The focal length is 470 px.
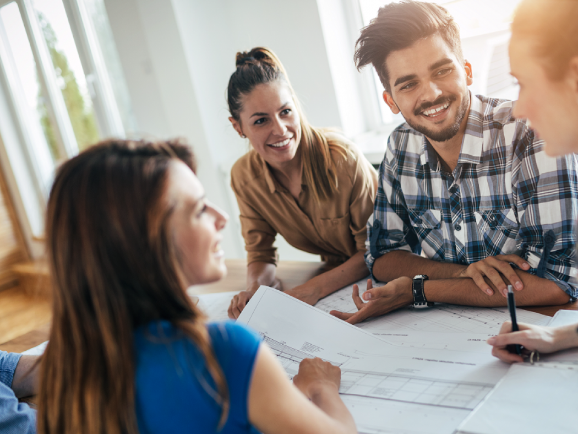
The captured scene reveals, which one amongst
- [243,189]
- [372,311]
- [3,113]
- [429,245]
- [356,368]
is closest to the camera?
[356,368]

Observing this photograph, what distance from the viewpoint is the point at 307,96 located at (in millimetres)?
2418

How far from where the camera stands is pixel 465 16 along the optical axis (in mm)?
2127

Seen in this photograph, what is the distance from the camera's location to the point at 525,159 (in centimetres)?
105

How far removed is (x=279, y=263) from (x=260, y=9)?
147 cm

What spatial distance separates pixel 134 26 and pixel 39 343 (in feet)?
6.66

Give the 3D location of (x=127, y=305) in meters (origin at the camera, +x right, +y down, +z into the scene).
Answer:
(-0.19, 0.11, 0.57)

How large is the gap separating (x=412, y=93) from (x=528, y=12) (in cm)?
53

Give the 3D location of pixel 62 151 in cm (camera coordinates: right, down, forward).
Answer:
(-183, -53, 380)

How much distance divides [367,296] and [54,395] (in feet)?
2.20

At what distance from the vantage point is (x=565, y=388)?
0.64 metres

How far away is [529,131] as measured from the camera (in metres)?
1.06

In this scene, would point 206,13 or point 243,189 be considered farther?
point 206,13

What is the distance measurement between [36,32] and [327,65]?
2547mm

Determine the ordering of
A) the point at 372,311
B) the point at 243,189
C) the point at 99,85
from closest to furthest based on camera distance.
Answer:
the point at 372,311 < the point at 243,189 < the point at 99,85

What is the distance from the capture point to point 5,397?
824 millimetres

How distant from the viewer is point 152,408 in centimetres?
55

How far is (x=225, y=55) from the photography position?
2.69 metres

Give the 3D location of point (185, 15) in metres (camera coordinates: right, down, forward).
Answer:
(-0.56, -1.09, 2.55)

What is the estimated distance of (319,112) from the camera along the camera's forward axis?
2418mm

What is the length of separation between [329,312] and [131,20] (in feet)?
7.60

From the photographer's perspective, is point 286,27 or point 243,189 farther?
point 286,27

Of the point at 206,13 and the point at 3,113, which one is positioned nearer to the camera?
the point at 206,13
